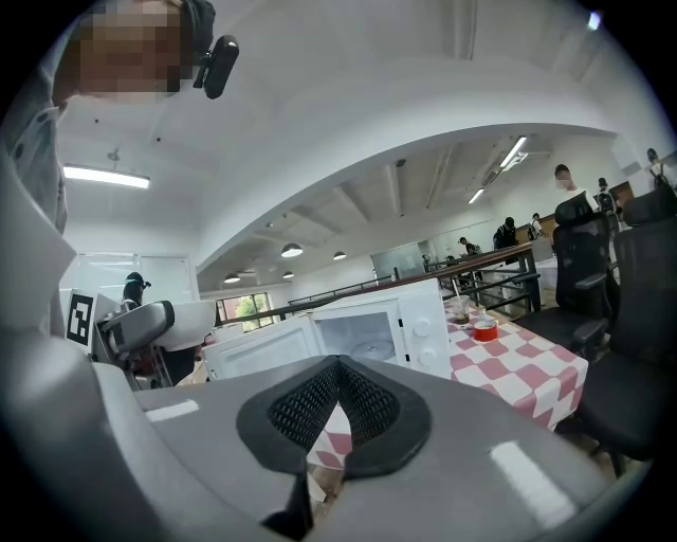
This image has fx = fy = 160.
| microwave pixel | <385, 335> |
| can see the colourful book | No |
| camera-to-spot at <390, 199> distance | 5.47 meters |
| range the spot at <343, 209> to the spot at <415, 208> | 2.93 meters |
